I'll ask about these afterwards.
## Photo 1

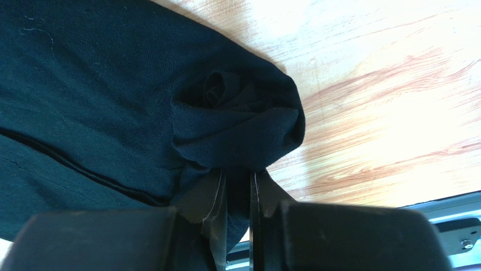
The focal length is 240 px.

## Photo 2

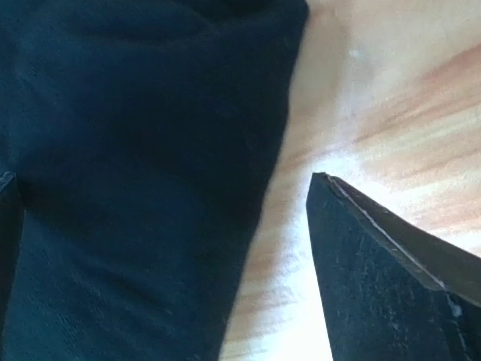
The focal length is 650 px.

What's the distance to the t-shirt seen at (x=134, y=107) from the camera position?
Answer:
~16.0 centimetres.
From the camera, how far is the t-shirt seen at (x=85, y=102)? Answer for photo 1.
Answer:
~13.8 centimetres.
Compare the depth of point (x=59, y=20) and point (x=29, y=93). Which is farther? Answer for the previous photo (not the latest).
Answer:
Point (x=29, y=93).
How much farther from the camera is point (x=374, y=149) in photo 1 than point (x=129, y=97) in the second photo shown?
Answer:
2.9 centimetres.
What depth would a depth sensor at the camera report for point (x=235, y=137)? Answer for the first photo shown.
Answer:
~11.6 centimetres.
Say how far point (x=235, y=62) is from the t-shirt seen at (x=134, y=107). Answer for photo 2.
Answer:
~2.8 centimetres.
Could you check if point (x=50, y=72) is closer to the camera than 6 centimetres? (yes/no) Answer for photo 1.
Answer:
No.
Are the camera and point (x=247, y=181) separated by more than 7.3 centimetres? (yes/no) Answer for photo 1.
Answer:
Yes.
